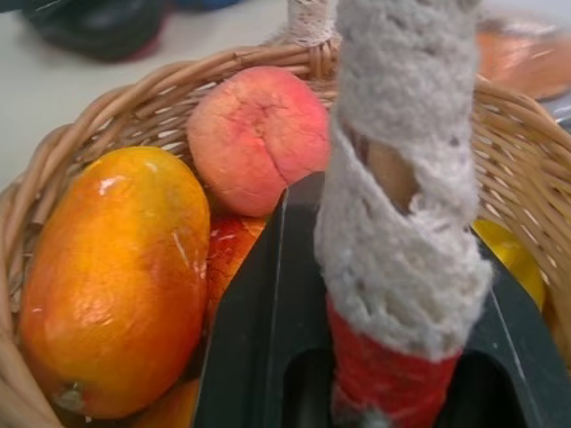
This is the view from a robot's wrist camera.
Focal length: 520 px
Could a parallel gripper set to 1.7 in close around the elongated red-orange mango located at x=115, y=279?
Nope

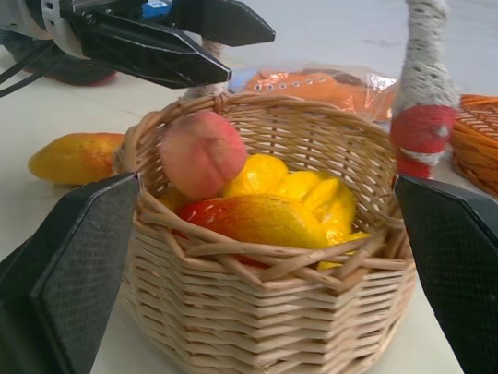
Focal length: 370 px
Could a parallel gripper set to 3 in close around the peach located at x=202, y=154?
Yep

